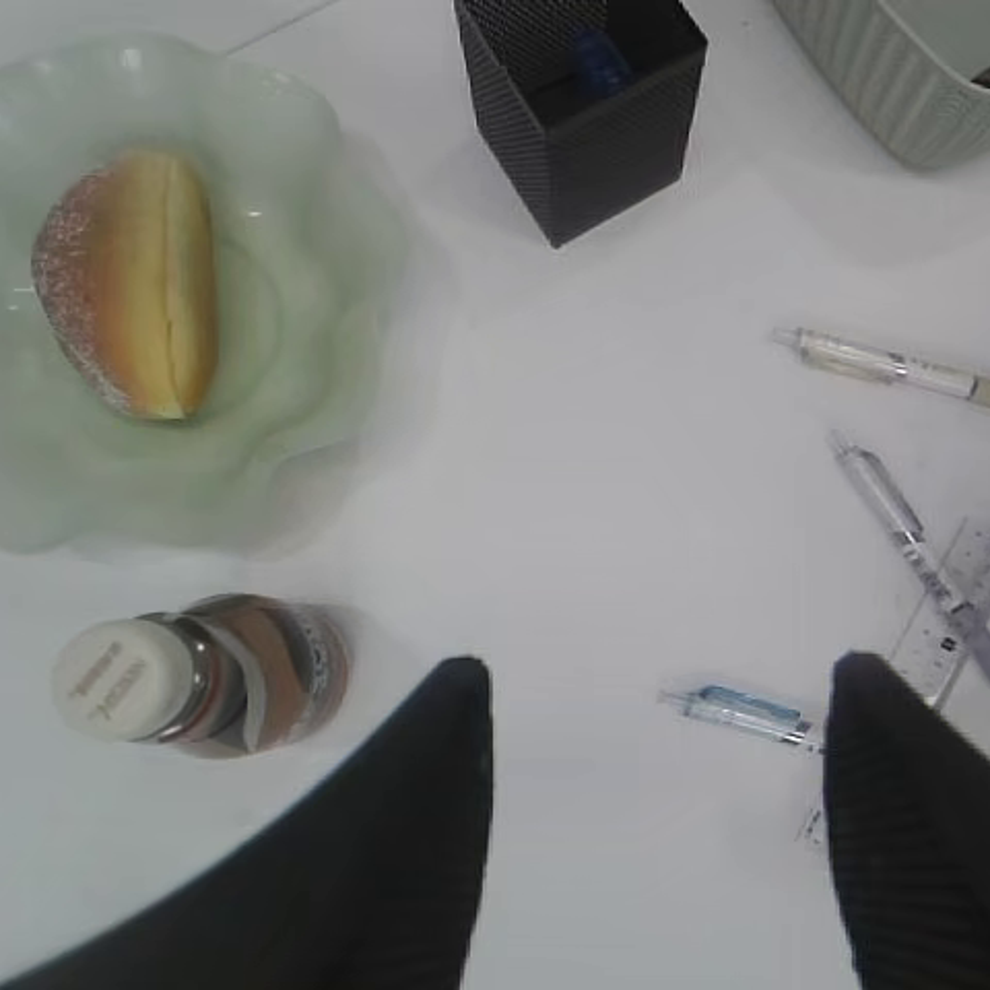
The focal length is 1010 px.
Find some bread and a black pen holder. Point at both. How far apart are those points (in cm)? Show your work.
Bread: pixel (124, 248), depth ≈ 39.9 cm
Black pen holder: pixel (582, 153), depth ≈ 39.5 cm
Difference across the image ≈ 18.2 cm
Depth difference = 39.9 − 39.5 = 0.4 cm
Straight-line distance = √(difference across the image² + depth difference²) = √(18.2² + 0.4²) = 18.2 cm
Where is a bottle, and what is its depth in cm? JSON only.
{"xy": [234, 675], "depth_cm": 31.3}
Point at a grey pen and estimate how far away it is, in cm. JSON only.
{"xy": [871, 479], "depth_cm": 45.1}
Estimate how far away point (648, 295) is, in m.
0.470
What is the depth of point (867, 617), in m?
0.447
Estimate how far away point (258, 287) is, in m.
0.458
